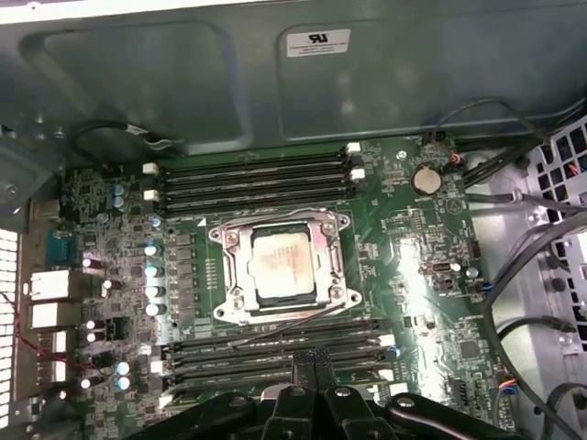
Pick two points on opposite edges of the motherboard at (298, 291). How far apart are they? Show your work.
Actual size ≈ 28.6 cm
Endpoints: (80, 311), (482, 275)
Size in the image = √((482 − 80)² + (311 − 275)²) = 404 px
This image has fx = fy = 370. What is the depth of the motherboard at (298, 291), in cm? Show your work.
Depth = focal length × actual size / size in the image = 370 × 28.6 / 404 = 26.2 cm
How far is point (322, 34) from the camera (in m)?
0.169
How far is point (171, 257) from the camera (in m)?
0.260
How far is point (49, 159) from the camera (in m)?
0.220
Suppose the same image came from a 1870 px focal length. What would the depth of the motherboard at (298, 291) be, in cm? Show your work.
Depth = focal length × actual size / size in the image = 1870 × 28.6 / 404 = 132.4 cm
